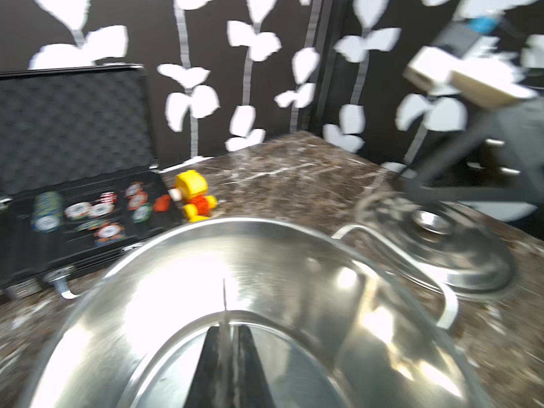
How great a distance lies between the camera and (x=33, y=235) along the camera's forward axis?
1.235ft

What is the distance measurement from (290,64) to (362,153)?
0.351 m

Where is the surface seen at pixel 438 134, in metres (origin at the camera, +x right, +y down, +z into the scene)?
(0.412, -0.168, 0.722)

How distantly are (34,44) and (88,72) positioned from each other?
0.092 metres

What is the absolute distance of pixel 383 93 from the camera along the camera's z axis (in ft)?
2.554

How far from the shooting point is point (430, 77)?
25.1 cm

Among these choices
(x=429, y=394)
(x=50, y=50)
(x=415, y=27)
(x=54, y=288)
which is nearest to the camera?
(x=429, y=394)

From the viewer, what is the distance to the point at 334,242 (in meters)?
0.246

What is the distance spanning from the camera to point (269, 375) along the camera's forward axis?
9.95 inches

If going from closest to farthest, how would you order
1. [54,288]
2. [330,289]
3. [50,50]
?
[330,289] < [54,288] < [50,50]

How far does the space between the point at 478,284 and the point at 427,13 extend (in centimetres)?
56.8

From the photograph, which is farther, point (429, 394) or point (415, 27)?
point (415, 27)

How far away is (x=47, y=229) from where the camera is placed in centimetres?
38.9

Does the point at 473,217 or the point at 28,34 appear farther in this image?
the point at 473,217

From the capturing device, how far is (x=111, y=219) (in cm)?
43.2

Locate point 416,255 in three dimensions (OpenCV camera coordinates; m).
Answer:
(0.242, 0.082, 0.496)

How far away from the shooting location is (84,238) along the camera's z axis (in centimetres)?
40.0

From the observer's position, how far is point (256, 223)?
262mm

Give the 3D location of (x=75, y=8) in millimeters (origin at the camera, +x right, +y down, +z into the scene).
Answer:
(-340, -318, 378)

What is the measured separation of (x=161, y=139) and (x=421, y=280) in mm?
592

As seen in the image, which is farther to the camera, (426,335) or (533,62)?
(533,62)

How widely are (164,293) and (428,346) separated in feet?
0.727

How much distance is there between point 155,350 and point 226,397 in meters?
0.244
